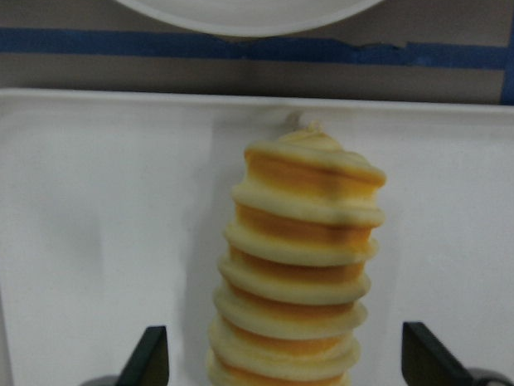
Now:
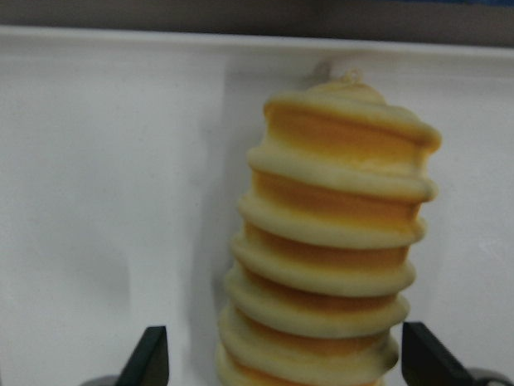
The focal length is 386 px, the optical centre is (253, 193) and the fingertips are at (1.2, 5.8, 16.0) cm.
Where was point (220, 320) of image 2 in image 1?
[210, 329]
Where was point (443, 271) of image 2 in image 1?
[397, 282]
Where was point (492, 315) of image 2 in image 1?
[442, 317]
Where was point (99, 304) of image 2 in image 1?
[103, 316]
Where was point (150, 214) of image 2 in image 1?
[149, 239]
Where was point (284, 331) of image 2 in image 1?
[263, 334]
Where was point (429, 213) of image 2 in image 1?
[382, 234]
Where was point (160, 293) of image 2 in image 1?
[157, 306]
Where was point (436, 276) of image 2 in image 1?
[391, 286]
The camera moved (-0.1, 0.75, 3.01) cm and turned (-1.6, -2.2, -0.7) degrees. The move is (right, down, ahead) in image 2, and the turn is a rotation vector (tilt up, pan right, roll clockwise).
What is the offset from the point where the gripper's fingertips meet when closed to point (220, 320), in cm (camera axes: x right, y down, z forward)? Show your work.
In image 1: (210, 329)
Lens distortion: small
Without the rotation = (210, 329) rotated by (1.6, 2.2, 0.7) degrees = (224, 316)
Shift in x = 224 - 220 = 4 px, too small to triangulate
Depth by eye ≈ 14.1 cm
Right of the camera = (x - centre x) * depth / focal length = (220 - 253) * 14.1 / 386 = -1.2 cm
Down from the camera = (y - centre y) * depth / focal length = (320 - 193) * 14.1 / 386 = 4.6 cm
From the fingertips = (right, down, depth) - fingertips = (-1.2, 4.6, 14.1) - (1.2, 5.8, 16.0) = (-2.4, -1.2, -1.9) cm
Between the fingers? maybe
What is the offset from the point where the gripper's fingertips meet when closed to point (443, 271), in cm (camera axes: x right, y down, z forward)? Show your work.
In image 1: (397, 282)
Lens distortion: small
Without the rotation = (397, 282) rotated by (1.6, 2.2, 0.7) degrees = (412, 274)
Shift in x = 412 - 443 = -31 px
Pixels from centre = 412 - 253 = 159 px
Depth = (focal length * move right - pixels from centre * move ahead) / shift = (386 * (-0.1) - 159 * 3.01) / (-31) = (-38.6 - 478.59) / (-31) = -517.19 / (-31) = 16.7 cm
Right of the camera = (x - centre x) * depth / focal length = (443 - 253) * 16.7 / 386 = 8.2 cm
Down from the camera = (y - centre y) * depth / focal length = (271 - 193) * 16.7 / 386 = 3.4 cm
From the fingertips = (right, down, depth) - fingertips = (8.2, 3.4, 16.7) - (1.2, 5.8, 16.0) = (7.0, -2.4, 0.7) cm
Between the fingers? no
